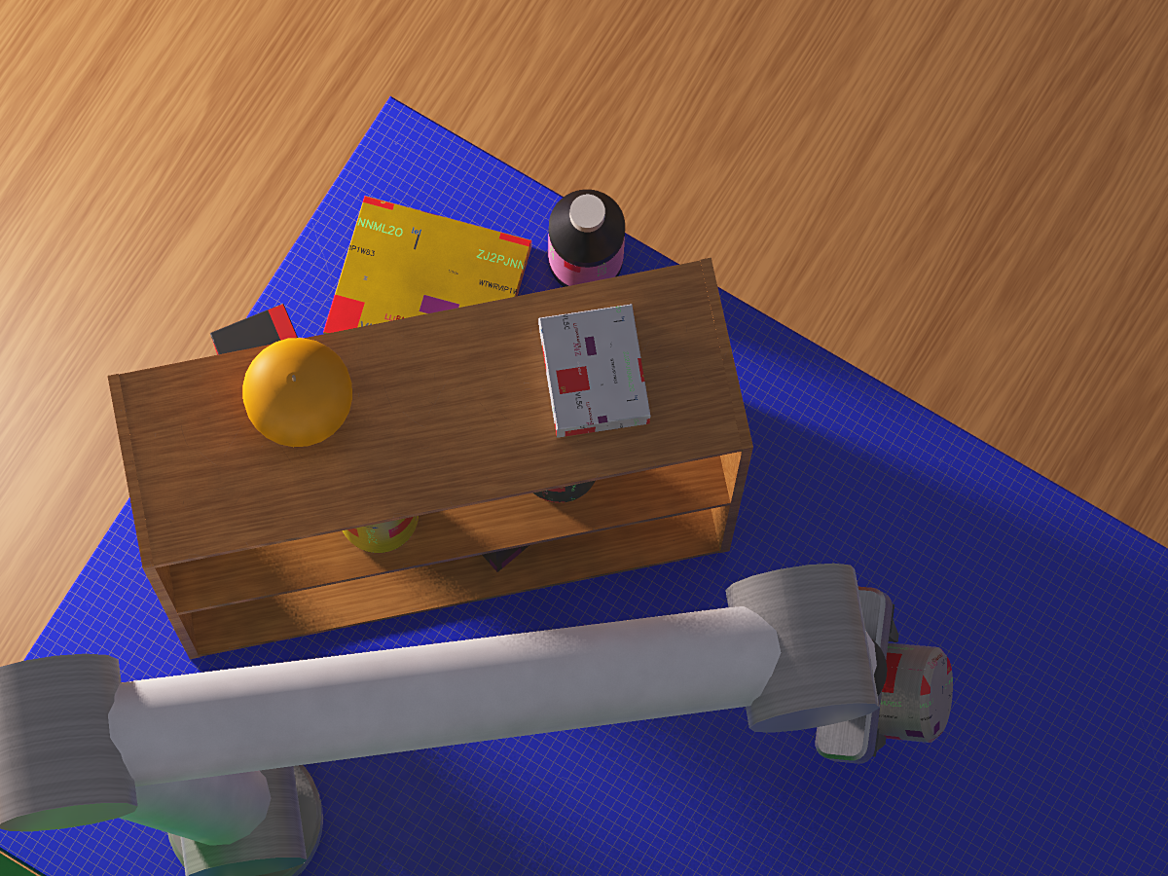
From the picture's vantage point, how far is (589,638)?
2.841 metres

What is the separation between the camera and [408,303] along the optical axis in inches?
131.74

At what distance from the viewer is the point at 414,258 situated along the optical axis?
3.356 meters

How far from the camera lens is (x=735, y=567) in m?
3.316

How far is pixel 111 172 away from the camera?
4.175m

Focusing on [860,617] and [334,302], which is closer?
[860,617]

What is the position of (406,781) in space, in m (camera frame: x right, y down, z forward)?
(-0.153, 0.296, 3.269)

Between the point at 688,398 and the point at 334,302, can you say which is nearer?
the point at 688,398

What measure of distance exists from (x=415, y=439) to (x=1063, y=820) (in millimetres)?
717

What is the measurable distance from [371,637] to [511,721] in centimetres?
50.0

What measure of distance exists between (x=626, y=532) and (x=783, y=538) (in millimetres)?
138

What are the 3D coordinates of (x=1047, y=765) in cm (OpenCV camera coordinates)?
(40.2, 28.4, 327.7)

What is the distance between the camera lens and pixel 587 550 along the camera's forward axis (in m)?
3.309

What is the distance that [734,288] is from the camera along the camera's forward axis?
13.617 ft

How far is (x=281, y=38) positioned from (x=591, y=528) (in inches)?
49.61

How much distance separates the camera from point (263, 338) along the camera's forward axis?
3.152 meters

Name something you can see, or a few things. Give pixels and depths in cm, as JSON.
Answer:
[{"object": "bottle", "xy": [586, 237], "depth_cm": 325.7}]
